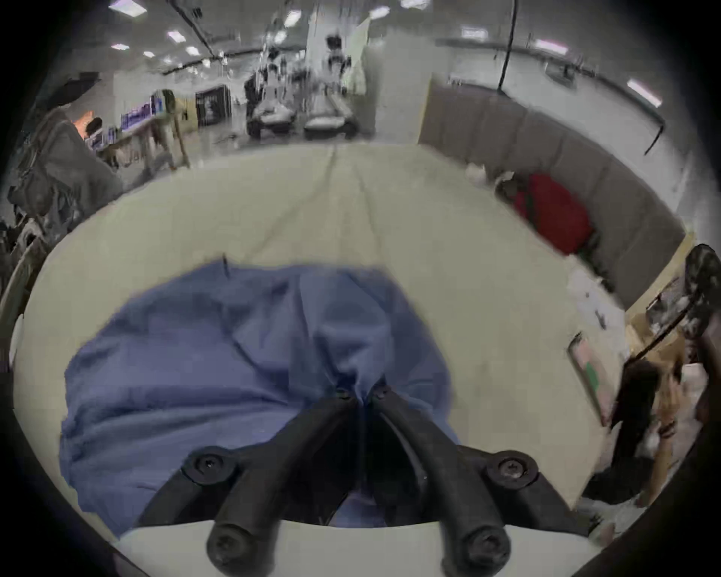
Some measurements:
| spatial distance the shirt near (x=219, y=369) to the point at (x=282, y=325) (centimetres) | 6.9 |
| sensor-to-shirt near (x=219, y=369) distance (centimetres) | 14.6 |
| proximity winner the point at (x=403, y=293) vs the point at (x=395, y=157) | point at (x=403, y=293) |
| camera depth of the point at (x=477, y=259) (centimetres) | 31.7 |
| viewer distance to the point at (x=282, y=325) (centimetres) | 17.4 |
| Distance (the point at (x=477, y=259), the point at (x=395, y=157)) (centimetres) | 51.8 |
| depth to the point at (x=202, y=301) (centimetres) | 18.6 |
